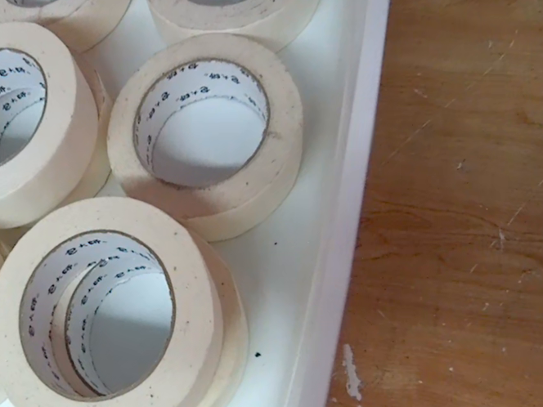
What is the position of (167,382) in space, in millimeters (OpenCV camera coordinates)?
(-47, 75, 237)

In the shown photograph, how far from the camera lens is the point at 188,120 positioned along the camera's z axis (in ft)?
1.230

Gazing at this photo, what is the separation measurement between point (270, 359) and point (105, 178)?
0.152 metres

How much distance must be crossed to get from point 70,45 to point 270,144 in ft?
0.573

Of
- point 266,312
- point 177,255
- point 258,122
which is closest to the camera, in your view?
point 177,255

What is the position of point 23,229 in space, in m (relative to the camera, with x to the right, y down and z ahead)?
(-0.151, 0.014, 0.312)

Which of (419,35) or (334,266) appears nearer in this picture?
(334,266)

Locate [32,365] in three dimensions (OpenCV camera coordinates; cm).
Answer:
(-11.5, 7.3, 24.3)

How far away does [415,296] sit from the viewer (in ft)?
1.076

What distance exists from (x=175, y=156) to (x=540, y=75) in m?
0.212

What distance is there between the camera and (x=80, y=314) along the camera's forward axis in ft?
0.991

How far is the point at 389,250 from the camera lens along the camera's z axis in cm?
33.8

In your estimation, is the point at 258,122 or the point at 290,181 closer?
the point at 290,181

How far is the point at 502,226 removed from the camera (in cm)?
34.1

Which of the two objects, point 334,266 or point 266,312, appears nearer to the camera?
point 334,266

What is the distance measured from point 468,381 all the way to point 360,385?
0.169ft

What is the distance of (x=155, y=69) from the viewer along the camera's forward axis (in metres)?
0.348

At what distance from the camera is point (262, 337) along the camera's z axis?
31.6 cm

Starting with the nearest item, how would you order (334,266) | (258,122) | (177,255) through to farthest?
(334,266) < (177,255) < (258,122)

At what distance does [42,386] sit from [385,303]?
0.191 meters

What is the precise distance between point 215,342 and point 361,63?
13.4 centimetres

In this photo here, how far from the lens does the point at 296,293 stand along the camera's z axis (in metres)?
0.325

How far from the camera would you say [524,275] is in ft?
1.083
